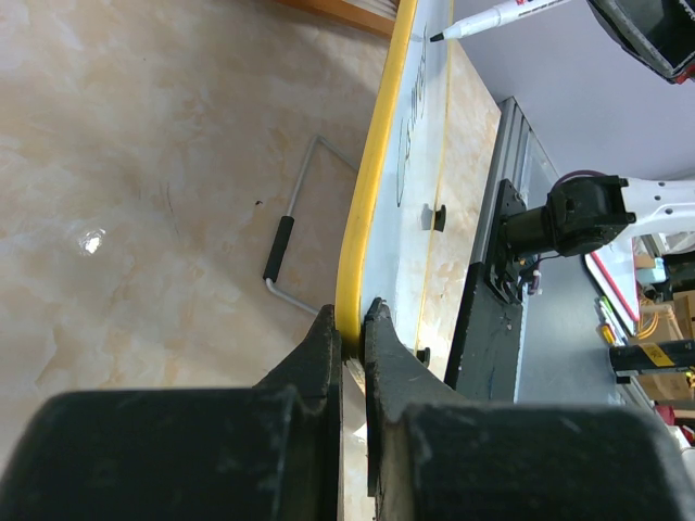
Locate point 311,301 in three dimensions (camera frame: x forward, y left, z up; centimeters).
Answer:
(32.6, 3.2, -3.1)

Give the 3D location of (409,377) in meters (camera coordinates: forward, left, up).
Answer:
(0.088, -0.012, -0.024)

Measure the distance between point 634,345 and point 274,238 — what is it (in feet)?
2.675

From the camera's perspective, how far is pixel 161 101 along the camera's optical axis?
0.269 meters

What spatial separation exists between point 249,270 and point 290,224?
53mm

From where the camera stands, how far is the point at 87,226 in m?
0.223

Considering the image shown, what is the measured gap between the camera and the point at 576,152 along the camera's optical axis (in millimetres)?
809

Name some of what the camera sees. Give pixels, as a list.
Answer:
- wire stand (279, 249)

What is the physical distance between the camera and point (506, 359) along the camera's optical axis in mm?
526

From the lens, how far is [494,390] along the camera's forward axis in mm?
489

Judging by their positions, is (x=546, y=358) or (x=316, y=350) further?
(x=546, y=358)

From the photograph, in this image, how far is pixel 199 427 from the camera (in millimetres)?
33

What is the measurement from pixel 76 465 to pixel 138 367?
0.727 feet

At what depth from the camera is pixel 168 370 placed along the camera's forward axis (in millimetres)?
238

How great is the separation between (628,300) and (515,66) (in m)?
0.667

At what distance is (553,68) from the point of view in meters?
0.702

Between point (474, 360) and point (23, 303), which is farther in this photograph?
point (474, 360)

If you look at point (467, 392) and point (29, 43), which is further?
point (467, 392)
